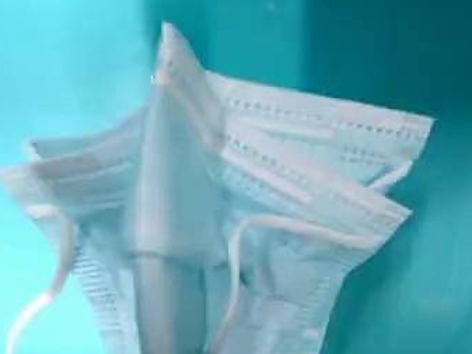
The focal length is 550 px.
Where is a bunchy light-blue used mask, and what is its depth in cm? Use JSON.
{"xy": [212, 221], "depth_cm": 13.4}
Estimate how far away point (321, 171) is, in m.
0.142
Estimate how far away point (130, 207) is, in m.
0.115
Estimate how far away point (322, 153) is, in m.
0.143
